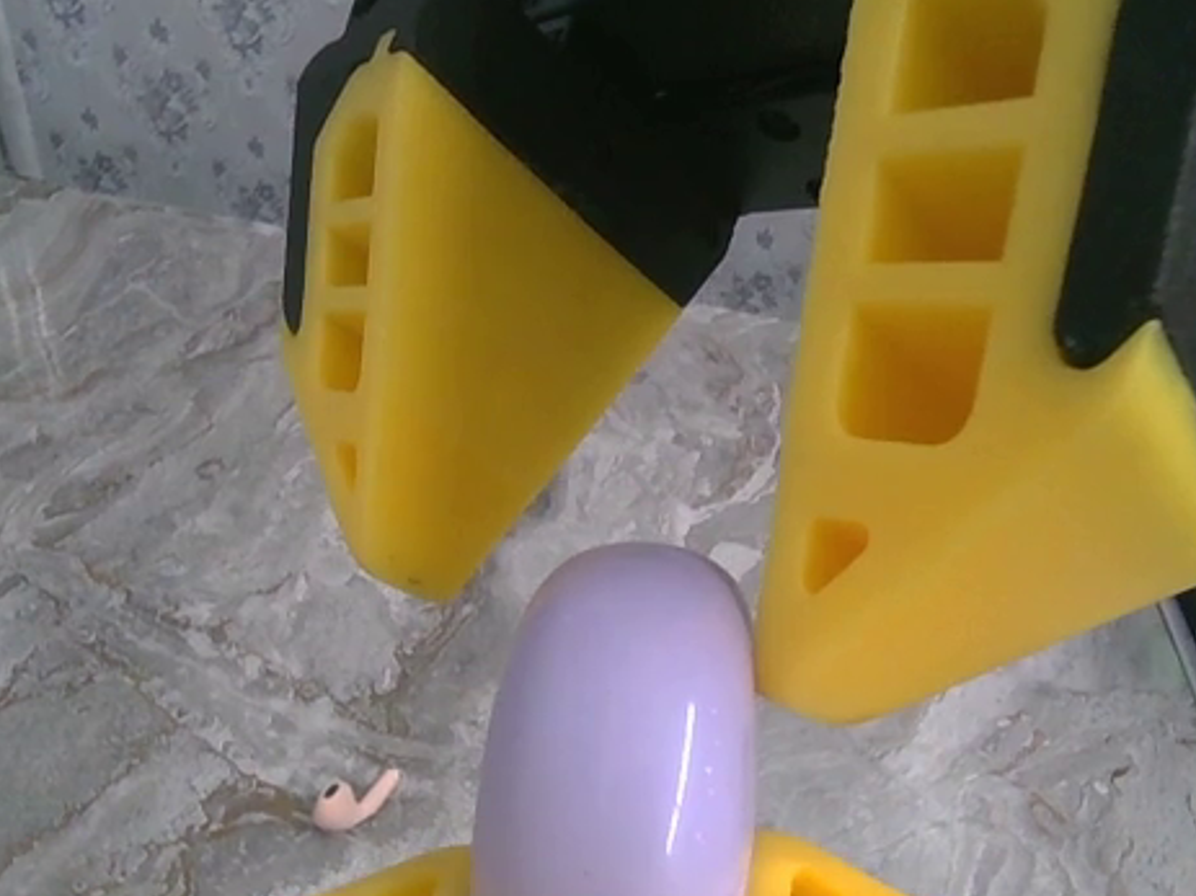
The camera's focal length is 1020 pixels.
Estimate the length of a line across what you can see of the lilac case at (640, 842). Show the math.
Real size ≈ 2.0 cm
Opposite edges: (474, 826), (751, 854)
Size in the image = √((751 − 474)² + (854 − 826)²) = 278 px
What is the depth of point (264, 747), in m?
0.35
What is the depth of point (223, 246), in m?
0.60
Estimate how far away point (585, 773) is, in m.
0.07
